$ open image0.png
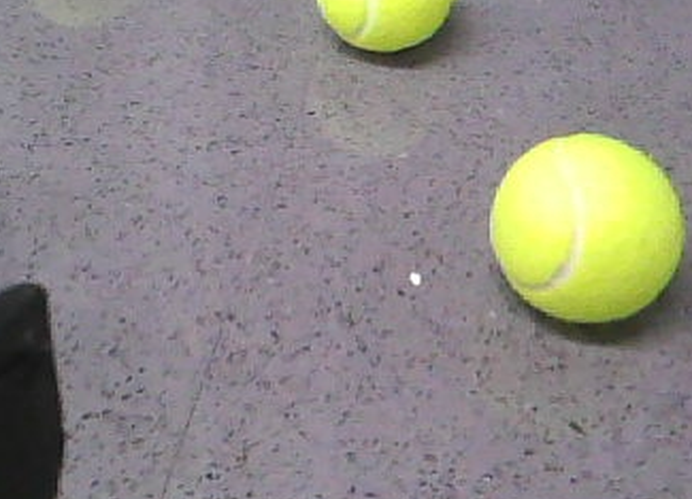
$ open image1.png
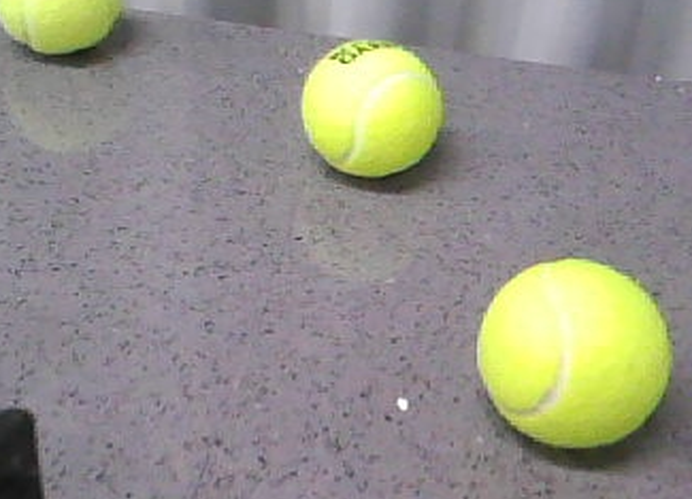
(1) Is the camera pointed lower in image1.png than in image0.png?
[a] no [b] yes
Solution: [a] no
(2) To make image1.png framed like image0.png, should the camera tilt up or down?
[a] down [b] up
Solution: [a] down
